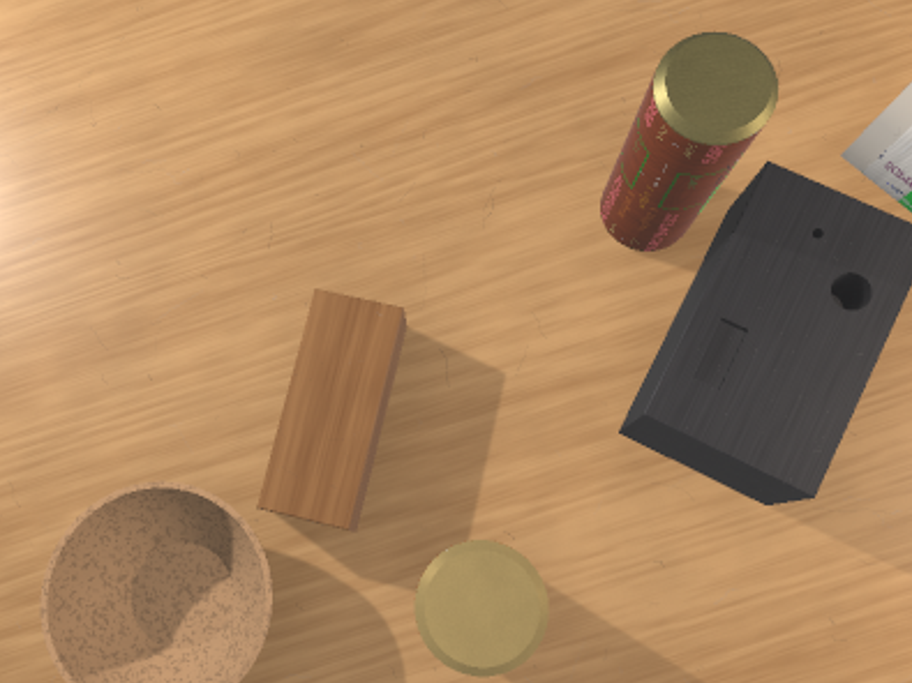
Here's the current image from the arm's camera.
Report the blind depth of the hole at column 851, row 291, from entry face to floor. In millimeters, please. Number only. 30
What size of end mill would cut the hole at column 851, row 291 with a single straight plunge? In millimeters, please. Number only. 20
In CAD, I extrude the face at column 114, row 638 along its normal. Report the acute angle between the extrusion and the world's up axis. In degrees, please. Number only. 48
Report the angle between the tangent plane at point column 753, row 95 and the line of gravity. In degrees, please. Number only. 89
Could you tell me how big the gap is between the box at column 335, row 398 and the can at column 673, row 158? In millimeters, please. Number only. 129
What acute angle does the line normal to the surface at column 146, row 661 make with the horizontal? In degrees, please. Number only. 44
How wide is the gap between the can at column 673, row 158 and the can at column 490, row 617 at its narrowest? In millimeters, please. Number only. 191
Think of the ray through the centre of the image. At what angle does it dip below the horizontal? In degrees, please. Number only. 75
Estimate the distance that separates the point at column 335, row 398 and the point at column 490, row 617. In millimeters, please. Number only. 161
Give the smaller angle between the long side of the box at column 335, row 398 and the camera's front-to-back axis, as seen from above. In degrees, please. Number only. 10
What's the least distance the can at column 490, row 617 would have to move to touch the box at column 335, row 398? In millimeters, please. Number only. 46
